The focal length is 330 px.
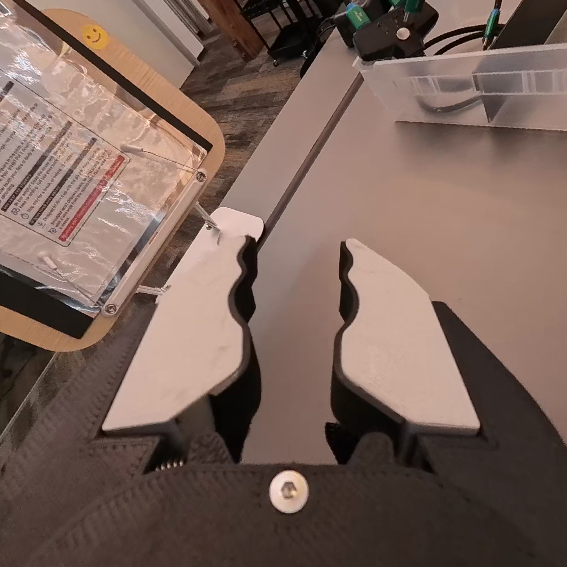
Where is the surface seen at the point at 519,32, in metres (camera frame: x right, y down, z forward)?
(0.242, -0.257, 0.305)

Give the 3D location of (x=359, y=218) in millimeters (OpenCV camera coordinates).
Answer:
(99, -85, 408)

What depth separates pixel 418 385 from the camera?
0.07 metres

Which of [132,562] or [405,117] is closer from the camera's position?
[132,562]

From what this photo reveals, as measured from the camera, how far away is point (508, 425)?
6.3cm

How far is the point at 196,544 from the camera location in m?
0.05

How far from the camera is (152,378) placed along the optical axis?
0.07 metres

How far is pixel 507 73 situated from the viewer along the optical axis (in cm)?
27.0

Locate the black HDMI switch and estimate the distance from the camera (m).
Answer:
[395, 35], 0.350 m

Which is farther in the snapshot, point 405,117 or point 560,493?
point 405,117

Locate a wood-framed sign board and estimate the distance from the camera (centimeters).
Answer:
(36, 147), 35.5 centimeters

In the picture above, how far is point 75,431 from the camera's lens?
6.5 centimetres

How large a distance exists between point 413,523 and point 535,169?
0.37m

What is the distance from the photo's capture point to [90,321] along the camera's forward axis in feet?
1.32

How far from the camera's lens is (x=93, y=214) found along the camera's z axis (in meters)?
0.39

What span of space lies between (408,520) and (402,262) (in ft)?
1.07

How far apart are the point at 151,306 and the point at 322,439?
11.18 inches

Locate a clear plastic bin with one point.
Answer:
[522, 88]

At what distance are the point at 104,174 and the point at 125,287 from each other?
13.3 cm
